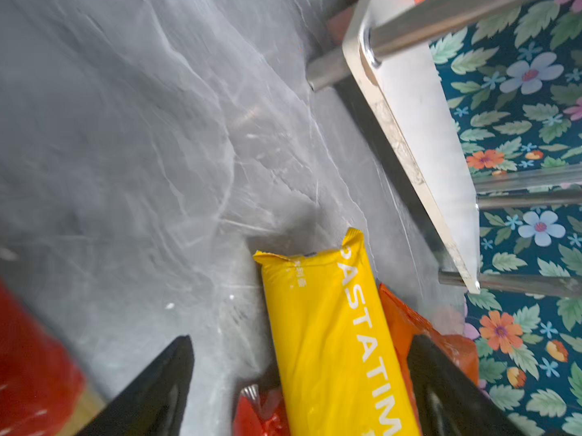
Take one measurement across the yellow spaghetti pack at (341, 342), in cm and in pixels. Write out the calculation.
True size ~ 7.6 cm
Opposite edges: (277, 359), (388, 331)
Size in the image = sqrt((388 - 277)**2 + (359 - 331)**2) = 114 px
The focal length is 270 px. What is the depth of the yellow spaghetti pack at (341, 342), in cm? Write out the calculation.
Distance = focal length * true size / size in the image = 270 * 7.6 / 114 = 18.0 cm
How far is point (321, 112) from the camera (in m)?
0.28
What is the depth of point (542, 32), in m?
0.43
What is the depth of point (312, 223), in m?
0.25
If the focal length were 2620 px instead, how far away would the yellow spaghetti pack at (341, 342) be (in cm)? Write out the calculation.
Distance = focal length * true size / size in the image = 2620 * 7.6 / 114 = 174.7 cm
